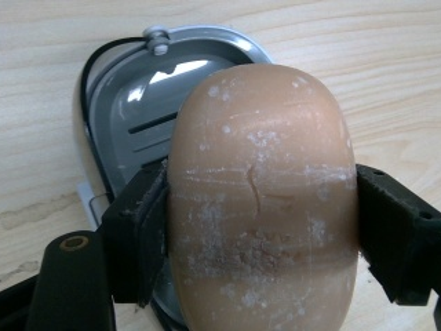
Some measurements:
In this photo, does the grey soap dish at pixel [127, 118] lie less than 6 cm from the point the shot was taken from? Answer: Nope.
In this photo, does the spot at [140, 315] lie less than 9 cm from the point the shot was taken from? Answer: Nope.
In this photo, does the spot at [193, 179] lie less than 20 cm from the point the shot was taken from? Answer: Yep.
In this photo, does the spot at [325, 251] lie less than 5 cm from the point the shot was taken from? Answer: Nope.
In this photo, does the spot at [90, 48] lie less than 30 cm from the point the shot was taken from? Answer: Yep.
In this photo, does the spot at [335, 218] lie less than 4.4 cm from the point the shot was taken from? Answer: Nope.
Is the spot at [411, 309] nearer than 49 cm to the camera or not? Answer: Yep.
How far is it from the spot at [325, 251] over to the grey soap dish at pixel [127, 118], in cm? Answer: Roughly 10.0 cm.
